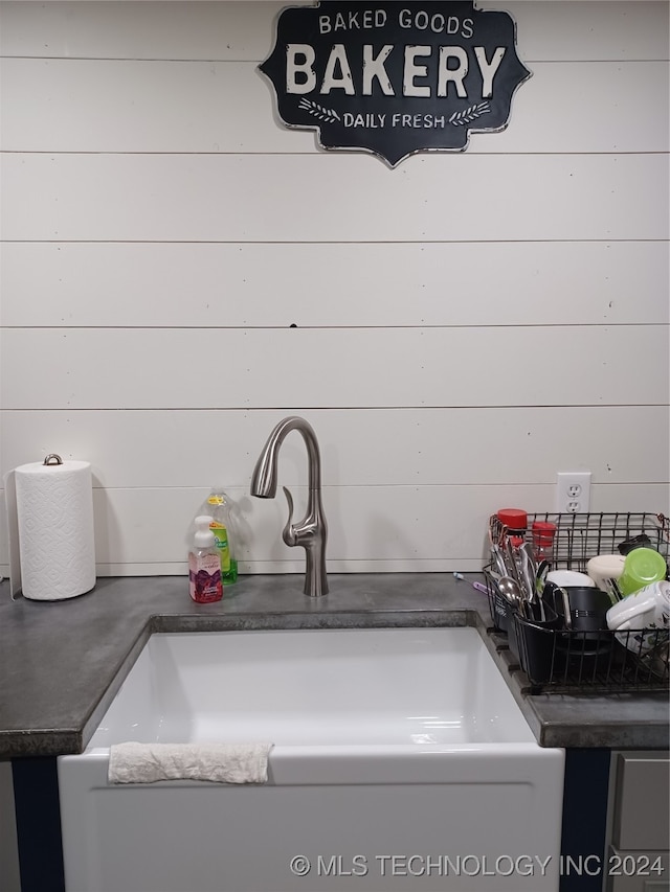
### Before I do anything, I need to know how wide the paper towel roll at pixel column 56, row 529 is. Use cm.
Looks like 14.8 centimetres.

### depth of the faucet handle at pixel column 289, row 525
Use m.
It's roughly 2.024 metres from the lens.

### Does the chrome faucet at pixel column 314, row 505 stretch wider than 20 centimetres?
No

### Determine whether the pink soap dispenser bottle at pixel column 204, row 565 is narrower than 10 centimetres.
Yes

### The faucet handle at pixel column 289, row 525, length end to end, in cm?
Around 11.7 centimetres long.

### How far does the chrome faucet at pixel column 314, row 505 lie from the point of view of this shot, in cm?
About 203.3 centimetres.

